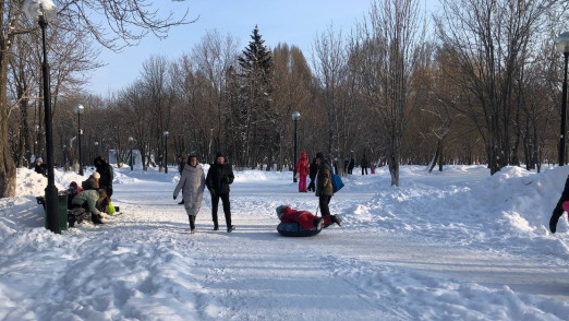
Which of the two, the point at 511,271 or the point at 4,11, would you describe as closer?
the point at 511,271

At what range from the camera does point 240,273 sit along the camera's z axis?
5.53 metres

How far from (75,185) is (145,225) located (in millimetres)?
2446

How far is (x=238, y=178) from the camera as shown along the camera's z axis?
28172 mm

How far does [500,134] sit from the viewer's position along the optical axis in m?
19.7

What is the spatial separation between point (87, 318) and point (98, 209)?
6.77 m

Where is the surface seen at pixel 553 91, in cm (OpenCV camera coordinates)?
(1463, -377, 2226)

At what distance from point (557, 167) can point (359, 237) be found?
5.54m

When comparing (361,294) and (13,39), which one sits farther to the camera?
(13,39)

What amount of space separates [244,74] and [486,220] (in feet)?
113

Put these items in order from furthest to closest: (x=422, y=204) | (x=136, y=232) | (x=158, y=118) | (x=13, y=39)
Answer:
(x=158, y=118)
(x=13, y=39)
(x=422, y=204)
(x=136, y=232)

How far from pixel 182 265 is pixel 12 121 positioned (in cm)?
3082

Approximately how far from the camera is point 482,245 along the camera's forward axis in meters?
7.15

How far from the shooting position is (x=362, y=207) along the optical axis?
34.5 ft

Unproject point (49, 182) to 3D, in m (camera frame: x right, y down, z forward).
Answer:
(-4.83, 0.46, 8.07)

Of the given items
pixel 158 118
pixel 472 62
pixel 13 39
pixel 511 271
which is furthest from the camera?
pixel 158 118

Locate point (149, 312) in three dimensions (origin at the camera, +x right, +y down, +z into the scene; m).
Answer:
(-1.34, 1.51, 3.91)

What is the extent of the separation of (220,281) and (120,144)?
6069cm

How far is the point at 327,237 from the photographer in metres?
7.99

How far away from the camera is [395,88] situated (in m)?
18.8

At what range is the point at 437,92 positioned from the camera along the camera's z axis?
1130 inches

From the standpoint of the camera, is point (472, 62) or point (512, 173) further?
point (472, 62)

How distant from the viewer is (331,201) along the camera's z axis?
13947 millimetres
